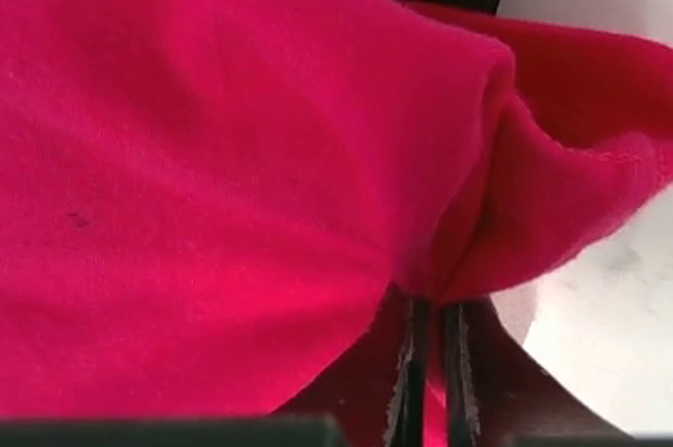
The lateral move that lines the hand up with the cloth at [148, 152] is 6 centimetres to the left.
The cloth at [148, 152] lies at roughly 14 centimetres from the camera.
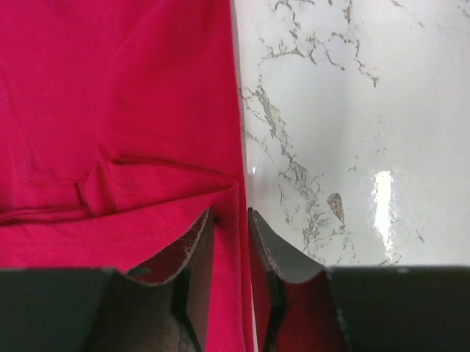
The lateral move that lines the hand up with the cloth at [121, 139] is 6 centimetres to the left.
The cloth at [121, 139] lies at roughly 17 centimetres from the camera.
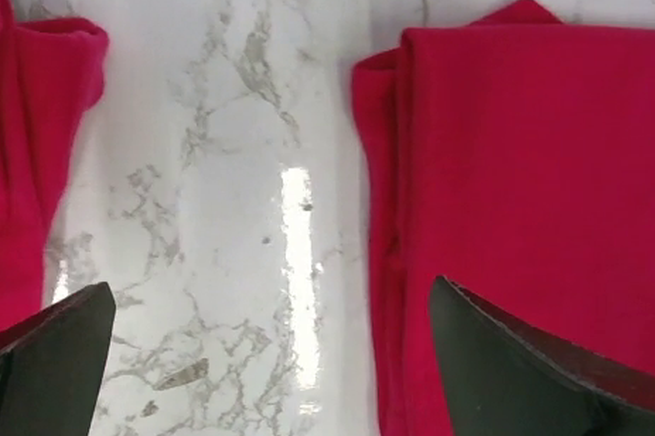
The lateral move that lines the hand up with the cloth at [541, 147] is 11 centimetres to the right.
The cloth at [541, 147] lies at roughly 23 centimetres from the camera.
